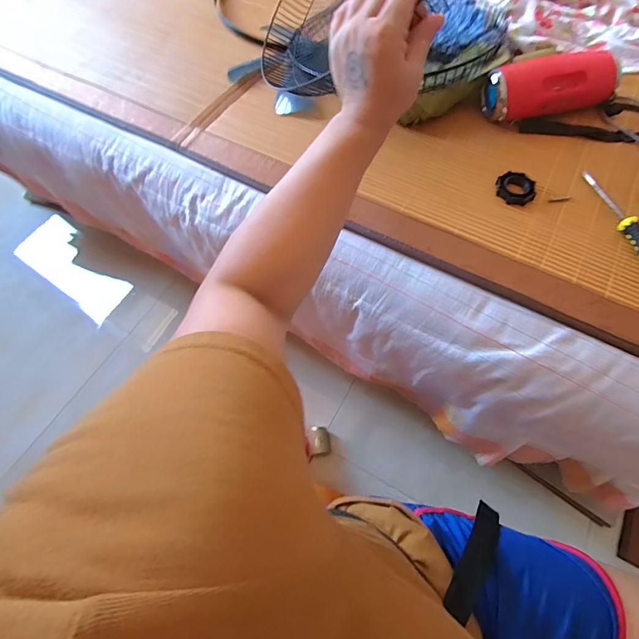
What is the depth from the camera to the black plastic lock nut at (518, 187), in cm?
55.2
